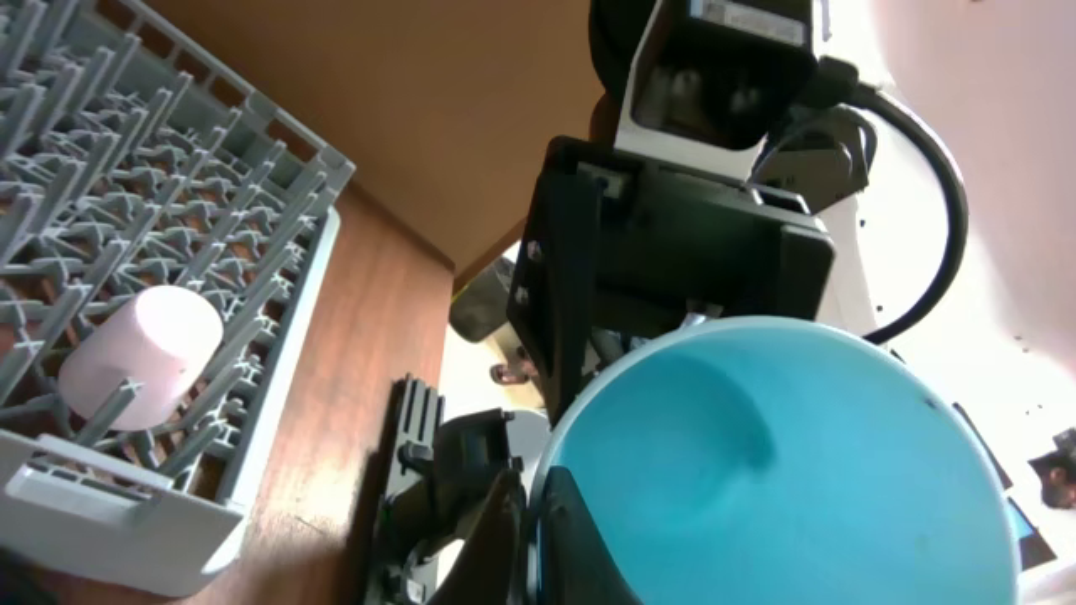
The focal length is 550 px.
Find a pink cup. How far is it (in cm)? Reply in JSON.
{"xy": [143, 355], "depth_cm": 34.0}
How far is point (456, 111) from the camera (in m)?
0.763
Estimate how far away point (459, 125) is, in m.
0.777
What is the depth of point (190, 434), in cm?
42.0
